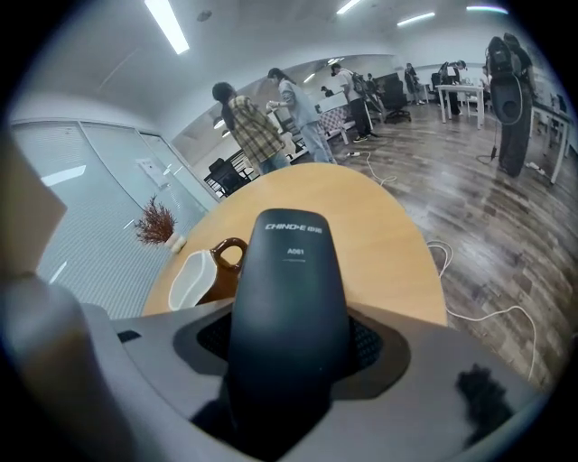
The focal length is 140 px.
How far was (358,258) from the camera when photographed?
0.131 m

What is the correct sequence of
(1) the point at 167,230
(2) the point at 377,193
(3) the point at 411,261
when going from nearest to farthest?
(3) the point at 411,261
(2) the point at 377,193
(1) the point at 167,230

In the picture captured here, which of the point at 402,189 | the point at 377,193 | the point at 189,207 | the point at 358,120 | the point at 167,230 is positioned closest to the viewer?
the point at 377,193

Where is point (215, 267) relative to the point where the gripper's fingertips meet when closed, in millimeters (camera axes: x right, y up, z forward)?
(-81, 11, 39)

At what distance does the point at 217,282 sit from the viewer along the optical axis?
142mm

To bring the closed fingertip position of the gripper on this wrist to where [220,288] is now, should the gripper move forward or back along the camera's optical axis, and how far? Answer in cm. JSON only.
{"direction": "forward", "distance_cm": 4.0}

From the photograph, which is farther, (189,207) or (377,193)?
(189,207)

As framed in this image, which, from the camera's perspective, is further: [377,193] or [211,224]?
[211,224]

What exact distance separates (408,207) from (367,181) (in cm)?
106.6

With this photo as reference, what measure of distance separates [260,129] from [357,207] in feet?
4.300

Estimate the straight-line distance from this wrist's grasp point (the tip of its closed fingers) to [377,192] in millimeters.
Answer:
185

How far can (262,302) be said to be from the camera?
73mm

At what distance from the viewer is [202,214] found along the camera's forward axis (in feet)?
5.821

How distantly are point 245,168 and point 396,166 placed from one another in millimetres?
2320

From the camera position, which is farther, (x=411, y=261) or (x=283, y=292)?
(x=411, y=261)

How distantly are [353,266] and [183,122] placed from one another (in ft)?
11.605

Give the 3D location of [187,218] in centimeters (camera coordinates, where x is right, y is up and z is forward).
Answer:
(-121.5, 15.4, 138.3)

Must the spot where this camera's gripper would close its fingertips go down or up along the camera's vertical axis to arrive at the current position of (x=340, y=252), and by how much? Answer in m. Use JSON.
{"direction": "up", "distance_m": 0.030}

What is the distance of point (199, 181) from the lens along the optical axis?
89.31 inches

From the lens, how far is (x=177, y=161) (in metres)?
1.879

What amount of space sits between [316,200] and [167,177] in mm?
2145

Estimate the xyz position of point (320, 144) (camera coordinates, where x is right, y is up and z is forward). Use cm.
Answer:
(38.4, 112.5, 156.5)

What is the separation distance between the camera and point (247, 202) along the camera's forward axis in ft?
1.401

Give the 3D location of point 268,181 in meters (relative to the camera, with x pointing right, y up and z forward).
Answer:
(-0.078, 0.180, 0.470)

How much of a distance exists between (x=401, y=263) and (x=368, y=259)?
3.2 centimetres

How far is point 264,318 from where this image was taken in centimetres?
7.1

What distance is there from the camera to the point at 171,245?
1.660 ft
